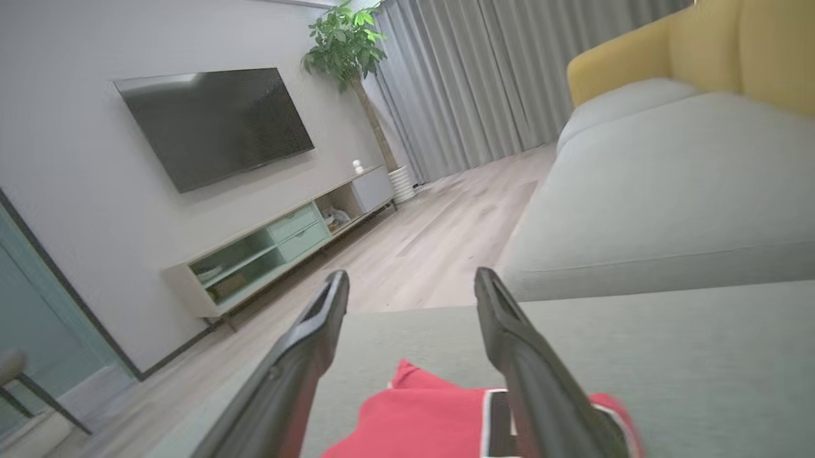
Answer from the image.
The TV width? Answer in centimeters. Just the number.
73
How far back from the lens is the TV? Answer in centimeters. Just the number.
216
